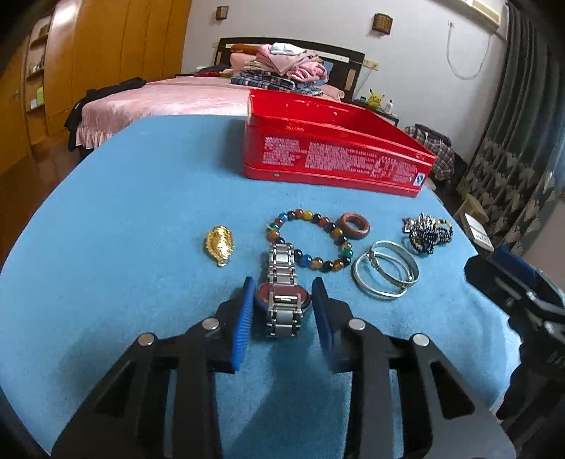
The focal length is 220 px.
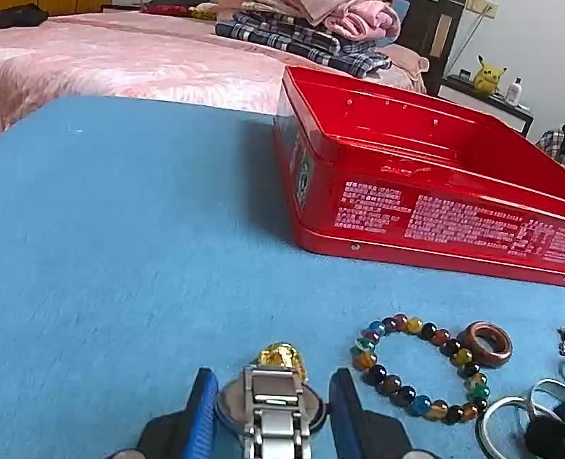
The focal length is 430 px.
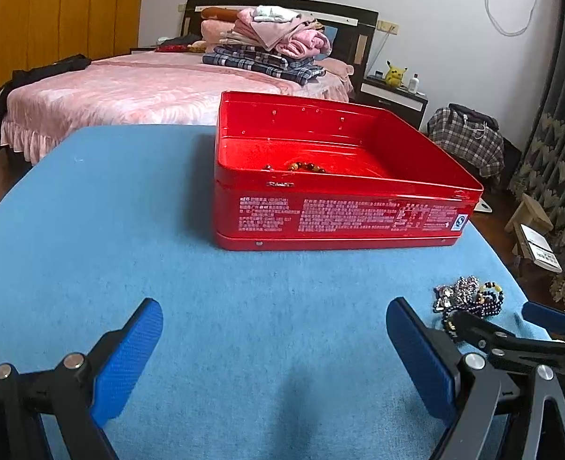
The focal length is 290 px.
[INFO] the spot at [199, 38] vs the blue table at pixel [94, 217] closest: the blue table at pixel [94, 217]
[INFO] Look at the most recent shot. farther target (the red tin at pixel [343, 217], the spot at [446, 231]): the spot at [446, 231]
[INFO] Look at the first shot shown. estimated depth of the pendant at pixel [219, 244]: 139 millimetres
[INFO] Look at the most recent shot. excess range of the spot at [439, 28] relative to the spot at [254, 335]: 1405 millimetres
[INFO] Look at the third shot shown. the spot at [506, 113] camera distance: 1646 millimetres
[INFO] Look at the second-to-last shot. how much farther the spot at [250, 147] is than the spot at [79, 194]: 120 millimetres
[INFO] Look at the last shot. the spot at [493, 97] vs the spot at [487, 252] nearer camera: the spot at [487, 252]
